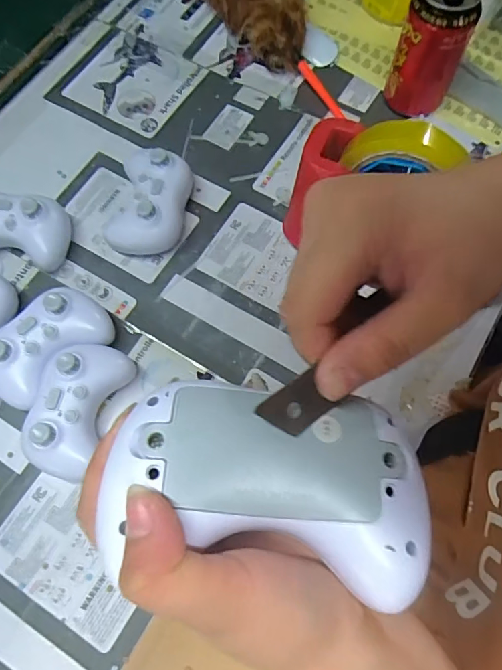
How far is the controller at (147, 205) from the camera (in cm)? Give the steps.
Endpoints: (168, 150), (134, 256)
Actual size ≈ 11.0 cm
Size in pixels = √((168 − 134)² + (256 − 150)²) = 111 px
Focal length ≈ 460 px
Depth = focal length × actual size / size in pixels = 460 × 11.0 / 111 = 45.6 cm
